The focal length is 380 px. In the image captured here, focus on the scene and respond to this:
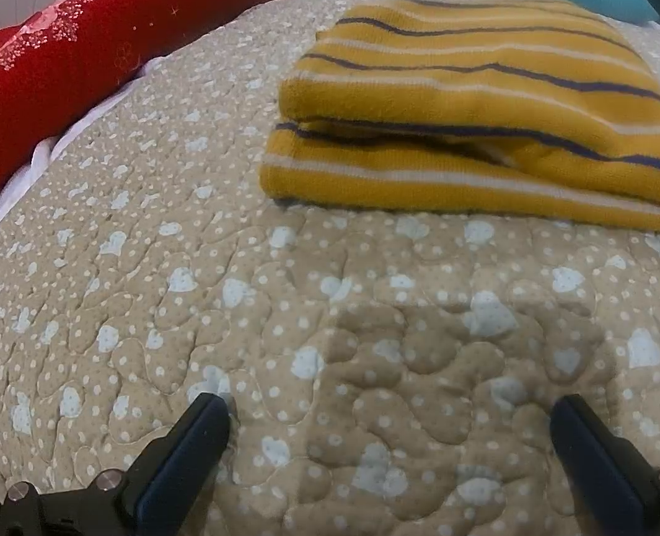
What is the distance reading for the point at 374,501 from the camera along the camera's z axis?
8.7cm

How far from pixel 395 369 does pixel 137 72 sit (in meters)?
0.511

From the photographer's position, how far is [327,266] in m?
0.147

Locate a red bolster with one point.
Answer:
(54, 57)

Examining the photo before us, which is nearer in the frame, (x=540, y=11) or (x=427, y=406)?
(x=427, y=406)

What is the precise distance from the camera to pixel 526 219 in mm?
145

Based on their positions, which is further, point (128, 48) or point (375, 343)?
point (128, 48)

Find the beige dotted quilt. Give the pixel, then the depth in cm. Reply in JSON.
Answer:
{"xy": [147, 255], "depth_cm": 16.7}

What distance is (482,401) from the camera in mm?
102

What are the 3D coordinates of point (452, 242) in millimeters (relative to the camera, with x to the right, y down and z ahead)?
(48, -10, 144)

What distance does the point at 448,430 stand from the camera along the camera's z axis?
0.098 meters

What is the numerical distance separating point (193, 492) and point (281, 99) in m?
0.138

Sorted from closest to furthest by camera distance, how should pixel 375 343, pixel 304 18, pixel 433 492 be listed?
pixel 433 492 → pixel 375 343 → pixel 304 18

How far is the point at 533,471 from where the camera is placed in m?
0.083

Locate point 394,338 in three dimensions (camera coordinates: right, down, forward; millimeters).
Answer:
(21, 23, 122)

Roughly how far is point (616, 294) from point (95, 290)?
0.726 ft

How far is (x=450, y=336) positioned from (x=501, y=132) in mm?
83

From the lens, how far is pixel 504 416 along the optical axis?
97 mm

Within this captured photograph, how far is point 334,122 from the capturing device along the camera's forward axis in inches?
5.70
